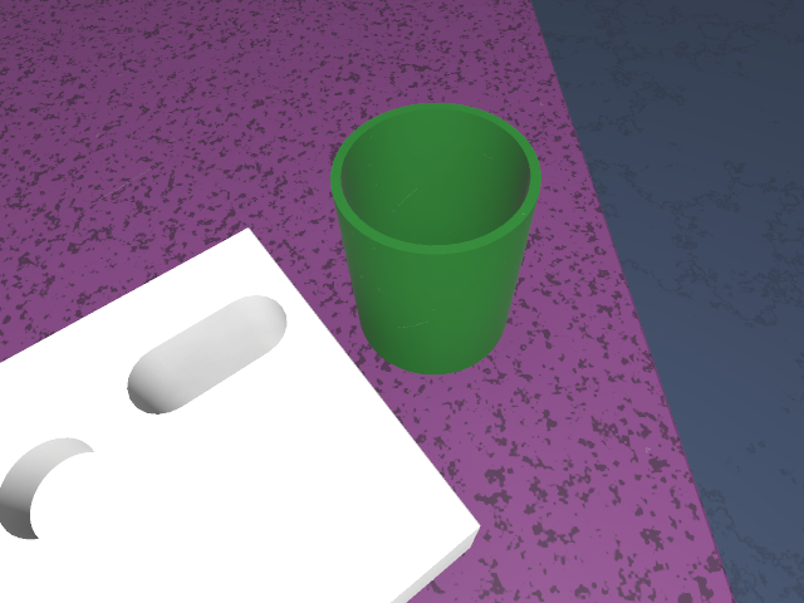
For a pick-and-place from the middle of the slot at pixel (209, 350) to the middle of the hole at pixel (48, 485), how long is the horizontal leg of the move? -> 7.4 centimeters
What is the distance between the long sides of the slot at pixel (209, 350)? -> 3.2 centimeters
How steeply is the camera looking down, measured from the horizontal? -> 58 deg
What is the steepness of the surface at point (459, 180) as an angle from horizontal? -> 90 deg
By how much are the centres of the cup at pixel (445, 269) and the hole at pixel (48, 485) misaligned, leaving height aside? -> 18.0 centimeters
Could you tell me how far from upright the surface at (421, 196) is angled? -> 0 deg
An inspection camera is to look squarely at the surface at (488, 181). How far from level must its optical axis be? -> 0 deg
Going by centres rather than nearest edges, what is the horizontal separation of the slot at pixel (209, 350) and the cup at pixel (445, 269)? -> 10.9 centimeters
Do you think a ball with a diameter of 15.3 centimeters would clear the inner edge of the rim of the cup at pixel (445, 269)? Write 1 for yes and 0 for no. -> 0
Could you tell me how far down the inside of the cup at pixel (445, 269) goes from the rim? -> 9.9 centimeters
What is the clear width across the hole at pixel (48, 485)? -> 3.6 centimeters
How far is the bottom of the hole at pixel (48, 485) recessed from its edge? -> 1.9 centimeters
